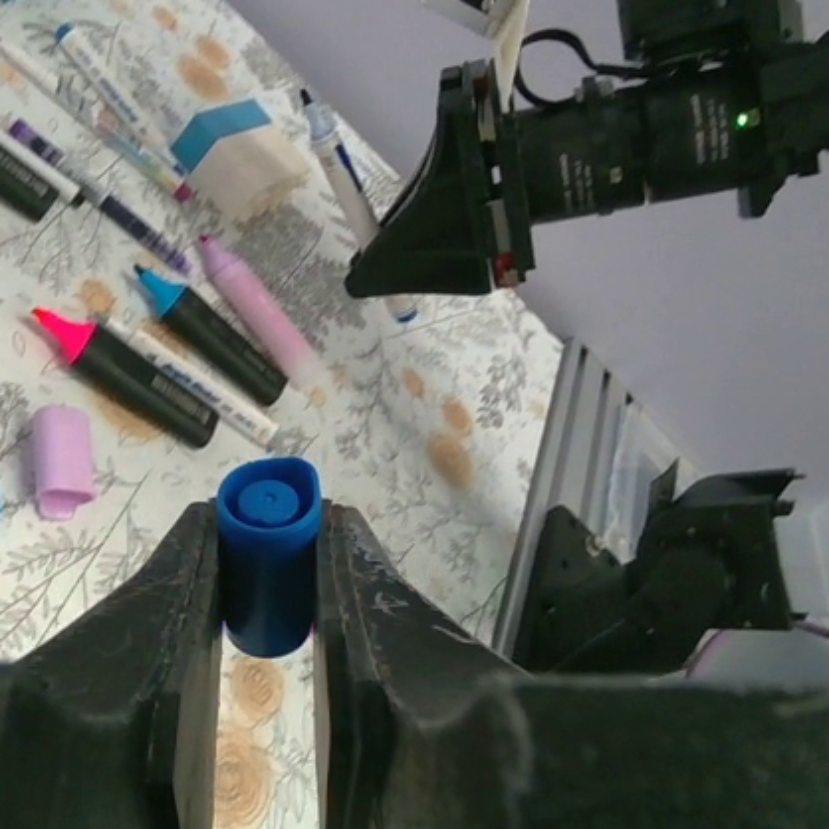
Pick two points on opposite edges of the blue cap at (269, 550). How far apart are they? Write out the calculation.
Real size ≈ 3.2 cm
Edges: (269, 459), (269, 657)
Apparent size = 657 - 459 = 198 px
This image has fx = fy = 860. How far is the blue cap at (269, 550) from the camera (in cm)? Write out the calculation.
Depth = focal length × real size / apparent size = 860 × 3.2 / 198 = 13.9 cm
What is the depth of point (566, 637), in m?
0.473
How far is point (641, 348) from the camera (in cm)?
72.5
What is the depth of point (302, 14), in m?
0.663
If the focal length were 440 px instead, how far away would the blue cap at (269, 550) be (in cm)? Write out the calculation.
Depth = focal length × real size / apparent size = 440 × 3.2 / 198 = 7.1 cm
